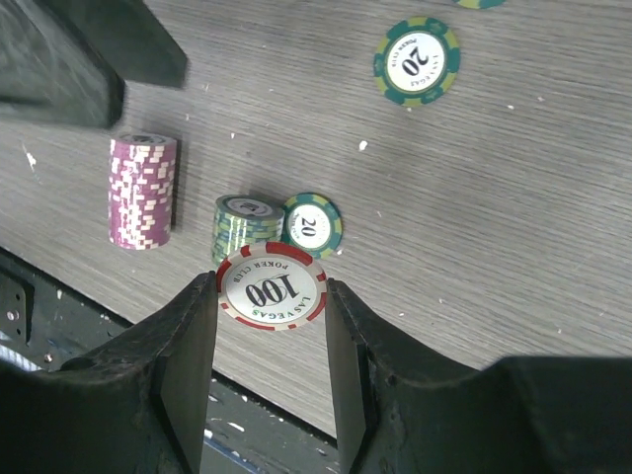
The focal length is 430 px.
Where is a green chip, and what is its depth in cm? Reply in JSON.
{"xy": [418, 51], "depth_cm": 20.0}
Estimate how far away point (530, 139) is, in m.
0.19
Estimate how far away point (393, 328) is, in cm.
9.7
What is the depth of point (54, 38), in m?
0.08
